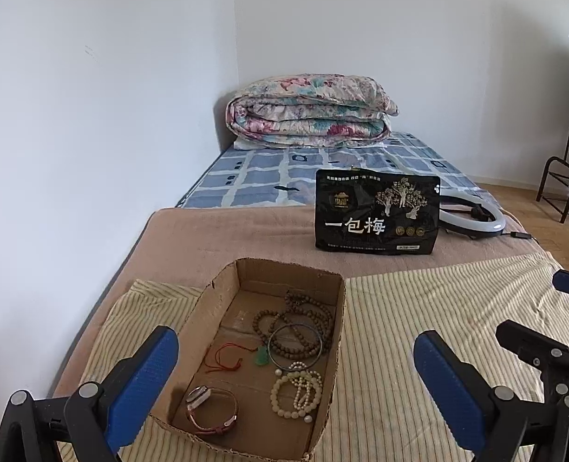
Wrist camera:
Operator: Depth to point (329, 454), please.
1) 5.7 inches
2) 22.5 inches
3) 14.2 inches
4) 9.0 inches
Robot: 4
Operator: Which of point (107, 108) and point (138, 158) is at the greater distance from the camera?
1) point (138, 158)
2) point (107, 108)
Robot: 1
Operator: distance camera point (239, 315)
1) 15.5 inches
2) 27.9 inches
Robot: 1
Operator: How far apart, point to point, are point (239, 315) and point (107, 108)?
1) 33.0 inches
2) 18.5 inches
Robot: 2
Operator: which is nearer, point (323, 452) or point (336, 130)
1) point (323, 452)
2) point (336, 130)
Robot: 1
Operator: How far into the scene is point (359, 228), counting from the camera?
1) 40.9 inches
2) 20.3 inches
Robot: 2
